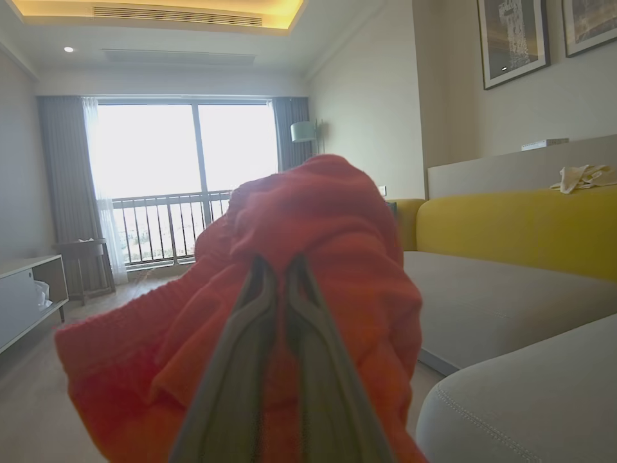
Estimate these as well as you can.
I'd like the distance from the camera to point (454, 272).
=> About 1.27 m.
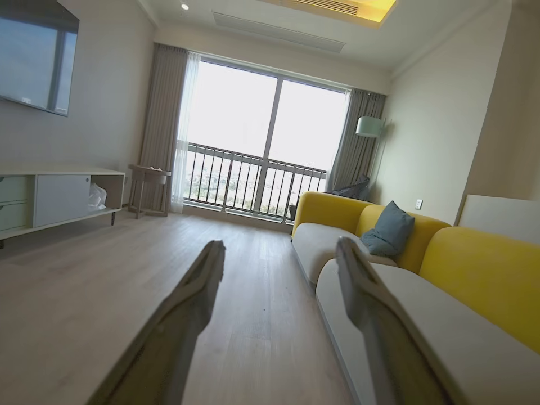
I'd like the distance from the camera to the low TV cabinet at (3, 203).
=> About 1.37 m.
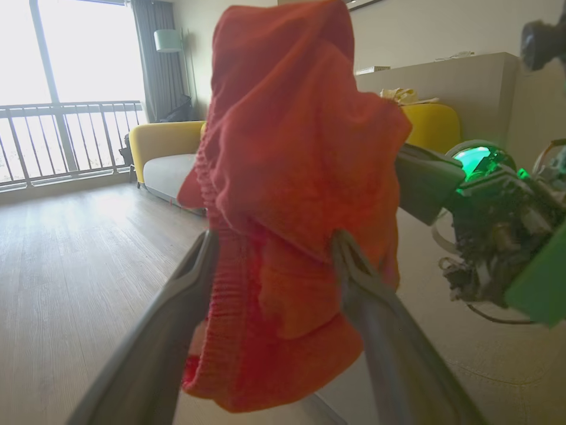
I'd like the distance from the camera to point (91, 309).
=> About 1.06 m.
